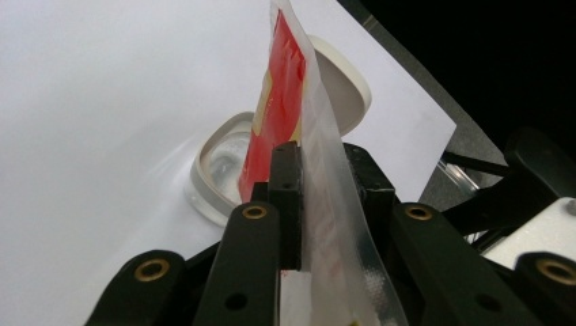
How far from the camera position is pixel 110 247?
0.257 meters

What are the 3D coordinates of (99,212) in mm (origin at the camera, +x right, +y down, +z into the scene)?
(-167, 45, 262)

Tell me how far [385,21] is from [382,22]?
23 mm

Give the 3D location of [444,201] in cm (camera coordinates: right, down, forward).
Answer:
(66.5, 16.6, 122.9)

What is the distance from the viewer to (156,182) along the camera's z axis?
0.287m

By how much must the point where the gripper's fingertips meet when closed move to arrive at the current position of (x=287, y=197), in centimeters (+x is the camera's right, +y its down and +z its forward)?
(-1.0, 0.3, -3.0)

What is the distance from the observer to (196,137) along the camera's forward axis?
12.37 inches

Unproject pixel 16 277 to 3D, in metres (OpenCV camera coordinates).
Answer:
(-0.211, 0.091, 0.229)

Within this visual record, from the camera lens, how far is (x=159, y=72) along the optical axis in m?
0.319

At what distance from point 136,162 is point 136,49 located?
127 mm

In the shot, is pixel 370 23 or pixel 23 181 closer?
pixel 23 181

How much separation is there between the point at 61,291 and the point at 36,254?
0.037 m

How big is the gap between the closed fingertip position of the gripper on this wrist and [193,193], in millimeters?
206

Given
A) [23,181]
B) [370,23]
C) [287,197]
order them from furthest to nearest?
[370,23] > [23,181] > [287,197]

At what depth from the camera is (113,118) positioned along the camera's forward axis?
11.34 inches

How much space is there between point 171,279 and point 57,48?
334mm

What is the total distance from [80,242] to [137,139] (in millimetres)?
105

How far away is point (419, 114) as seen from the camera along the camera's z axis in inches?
17.61

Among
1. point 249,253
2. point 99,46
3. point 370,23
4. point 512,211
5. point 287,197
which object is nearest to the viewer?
point 249,253

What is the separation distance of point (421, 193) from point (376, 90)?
160 mm

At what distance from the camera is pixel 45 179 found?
253mm

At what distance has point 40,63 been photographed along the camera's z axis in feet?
0.909

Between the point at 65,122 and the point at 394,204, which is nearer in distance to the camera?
the point at 394,204

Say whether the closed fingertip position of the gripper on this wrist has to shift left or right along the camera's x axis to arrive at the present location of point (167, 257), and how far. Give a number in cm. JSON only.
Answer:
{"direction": "left", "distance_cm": 3.6}

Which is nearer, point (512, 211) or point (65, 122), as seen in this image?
point (65, 122)

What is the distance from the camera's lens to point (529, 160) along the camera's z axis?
0.377m

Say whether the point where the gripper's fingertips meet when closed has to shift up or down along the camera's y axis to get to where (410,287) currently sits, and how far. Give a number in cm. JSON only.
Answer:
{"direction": "down", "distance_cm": 2.2}
